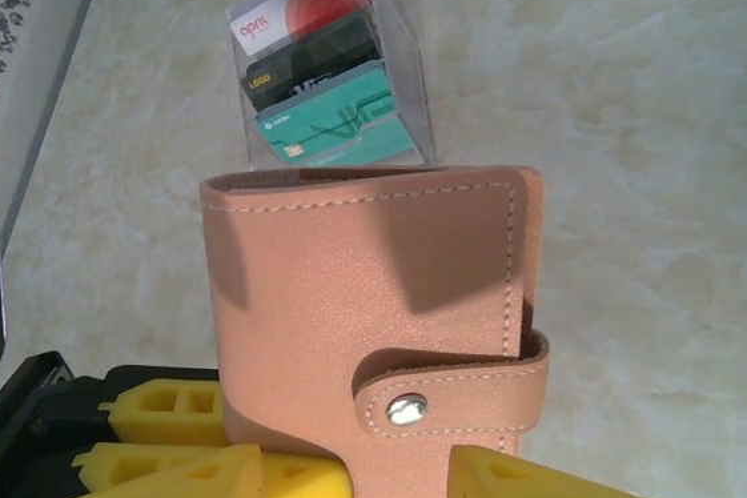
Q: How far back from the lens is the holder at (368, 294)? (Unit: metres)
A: 0.111 metres
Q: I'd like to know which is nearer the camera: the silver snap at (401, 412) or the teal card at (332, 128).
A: The silver snap
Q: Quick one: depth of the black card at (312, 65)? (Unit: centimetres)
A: 31.0 centimetres
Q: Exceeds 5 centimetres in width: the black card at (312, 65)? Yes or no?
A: No
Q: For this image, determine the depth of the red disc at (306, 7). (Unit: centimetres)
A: 30.5 centimetres
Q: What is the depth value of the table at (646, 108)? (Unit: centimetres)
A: 25.9 centimetres
